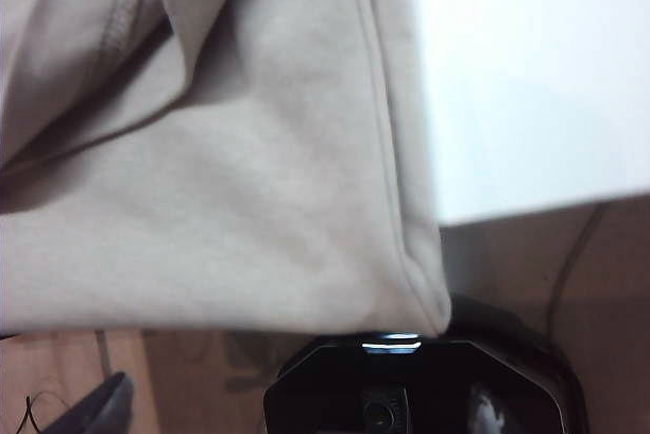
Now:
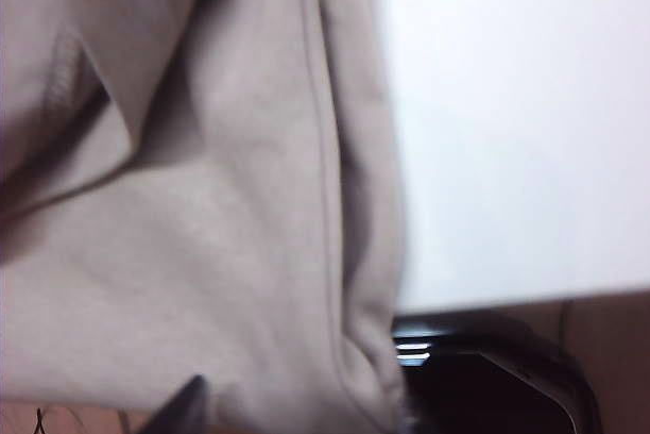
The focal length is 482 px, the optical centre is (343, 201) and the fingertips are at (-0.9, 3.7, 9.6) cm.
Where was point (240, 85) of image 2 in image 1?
[295, 26]
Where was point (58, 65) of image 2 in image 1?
[117, 10]
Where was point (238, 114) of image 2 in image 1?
[293, 51]
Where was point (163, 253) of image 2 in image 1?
[204, 182]
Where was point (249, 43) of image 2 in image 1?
out of view
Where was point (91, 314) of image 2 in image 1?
[132, 243]
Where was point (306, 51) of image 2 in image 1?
out of view
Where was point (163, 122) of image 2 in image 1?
[208, 64]
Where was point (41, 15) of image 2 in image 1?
out of view
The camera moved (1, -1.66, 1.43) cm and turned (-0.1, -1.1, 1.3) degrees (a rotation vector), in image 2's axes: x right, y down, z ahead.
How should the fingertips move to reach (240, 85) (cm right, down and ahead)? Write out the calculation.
Same point in image 1: (295, 26)
Lens distortion: small
Corrected for the turn = (295, 26) rotated by (0.1, 1.1, -1.3) degrees = (300, 26)
Shift in x = 300 - 240 = 60 px
Pixels from centre = 300 - 343 = -43 px
Depth = (focal length * move right - pixels from centre * move ahead) / shift = (482 * 1 - (-43) * 1.43) / 60 = (482 - (-61.49)) / 60 = 543.49 / 60 = 9.1 cm
Right of the camera = (x - centre x) * depth / focal length = (240 - 343) * 9.1 / 482 = -1.9 cm
Down from the camera = (y - centre y) * depth / focal length = (85 - 201) * 9.1 / 482 = -2.2 cm
Offset = (right, down, depth) - fingertips = (-1.9, -2.2, 9.1) - (-0.9, 3.7, 9.6) = (-1.0, -5.9, -0.5) cm
Between the fingers? no
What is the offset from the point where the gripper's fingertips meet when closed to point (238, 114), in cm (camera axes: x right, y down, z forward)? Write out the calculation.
Same point in image 1: (293, 51)
Lens distortion: small
Corrected for the turn = (293, 51) rotated by (0.1, 1.1, -1.3) degrees = (299, 51)
Shift in y = 51 - 114 = -63 px
Pixels from centre = 51 - 201 = -150 px
Depth = (focal length * move down - pixels from centre * move ahead) / shift = (482 * (-1.66) - (-150) * 1.43) / (-63) = (-800.12 - (-214.5)) / (-63) = -585.62 / (-63) = 9.3 cm
Right of the camera = (x - centre x) * depth / focal length = (238 - 343) * 9.3 / 482 = -2.0 cm
Down from the camera = (y - centre y) * depth / focal length = (114 - 201) * 9.3 / 482 = -1.7 cm
Offset = (right, down, depth) - fingertips = (-2.0, -1.7, 9.3) - (-0.9, 3.7, 9.6) = (-1.1, -5.4, -0.3) cm
Between the fingers? no
